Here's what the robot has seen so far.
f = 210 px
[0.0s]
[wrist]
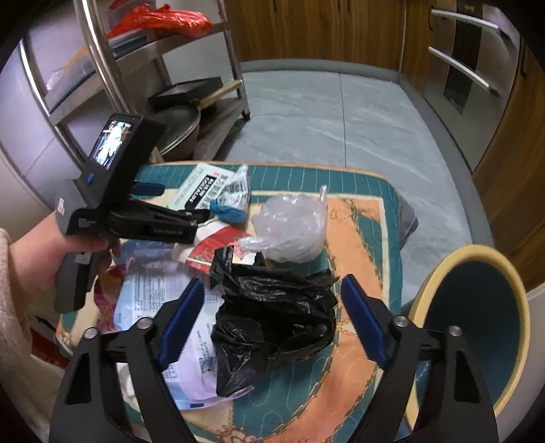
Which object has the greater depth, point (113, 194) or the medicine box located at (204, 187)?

the medicine box located at (204, 187)

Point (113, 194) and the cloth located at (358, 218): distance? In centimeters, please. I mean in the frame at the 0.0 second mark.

about 26.7 cm

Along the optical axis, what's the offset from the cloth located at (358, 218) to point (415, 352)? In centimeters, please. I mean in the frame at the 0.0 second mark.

about -20.4 cm

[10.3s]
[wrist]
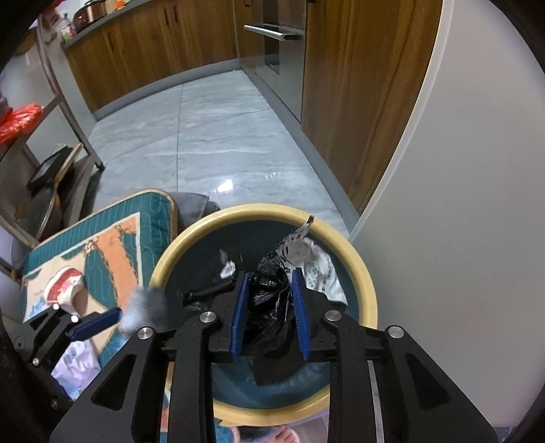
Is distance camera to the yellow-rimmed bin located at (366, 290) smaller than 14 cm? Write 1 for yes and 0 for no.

0

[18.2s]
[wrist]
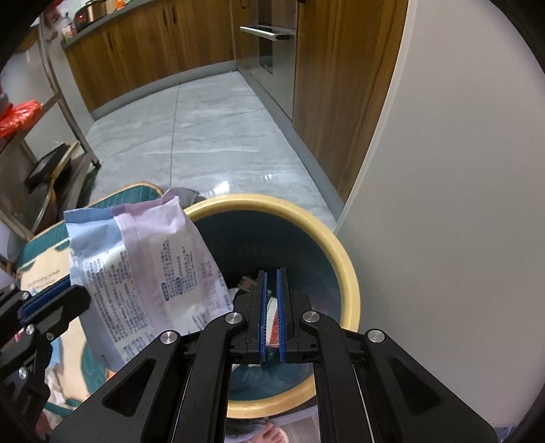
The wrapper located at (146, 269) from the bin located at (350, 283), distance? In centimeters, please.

about 19.0 cm

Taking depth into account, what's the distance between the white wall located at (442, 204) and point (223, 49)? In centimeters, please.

about 163.2 cm

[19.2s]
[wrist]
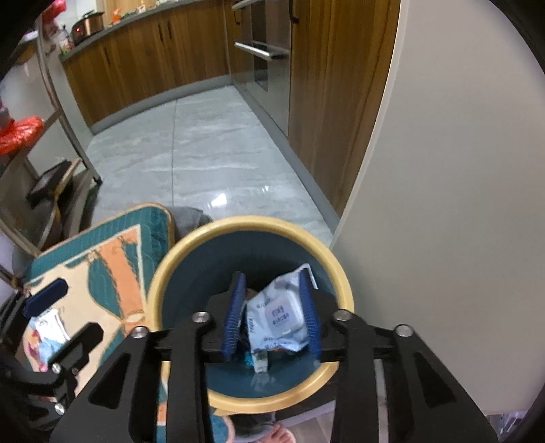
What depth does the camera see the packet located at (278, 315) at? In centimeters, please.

about 33.5 cm

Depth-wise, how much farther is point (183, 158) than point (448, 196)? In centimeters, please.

about 70.7 cm

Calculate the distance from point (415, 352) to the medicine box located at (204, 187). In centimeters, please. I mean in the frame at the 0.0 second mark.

about 29.7 cm

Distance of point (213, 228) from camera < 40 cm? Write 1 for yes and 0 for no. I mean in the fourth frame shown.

1

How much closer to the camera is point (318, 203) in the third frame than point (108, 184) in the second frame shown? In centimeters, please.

9.0 cm

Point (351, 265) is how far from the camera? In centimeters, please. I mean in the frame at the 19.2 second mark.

about 28.1 cm

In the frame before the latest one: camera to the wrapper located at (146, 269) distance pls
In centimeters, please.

about 12.3 cm

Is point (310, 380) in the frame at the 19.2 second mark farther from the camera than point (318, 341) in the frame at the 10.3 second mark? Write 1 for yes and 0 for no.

1

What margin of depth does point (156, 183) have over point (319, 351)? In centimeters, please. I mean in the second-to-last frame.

about 58.8 cm

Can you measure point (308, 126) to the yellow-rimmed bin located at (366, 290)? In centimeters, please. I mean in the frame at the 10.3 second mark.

about 51.1 cm

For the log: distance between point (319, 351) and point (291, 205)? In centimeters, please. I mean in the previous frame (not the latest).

about 20.5 cm

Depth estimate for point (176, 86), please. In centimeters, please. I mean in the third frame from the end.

about 116.6 cm

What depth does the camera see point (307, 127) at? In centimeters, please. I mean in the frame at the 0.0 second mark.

about 77.6 cm

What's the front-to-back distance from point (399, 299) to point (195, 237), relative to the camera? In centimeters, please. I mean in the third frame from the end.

about 4.8 cm

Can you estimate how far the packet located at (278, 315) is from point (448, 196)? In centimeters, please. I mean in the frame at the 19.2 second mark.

about 30.8 cm

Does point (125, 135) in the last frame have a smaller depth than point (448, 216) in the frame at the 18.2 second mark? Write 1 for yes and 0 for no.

0

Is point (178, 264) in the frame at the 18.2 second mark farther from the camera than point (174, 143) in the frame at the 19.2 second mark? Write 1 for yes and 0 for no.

0

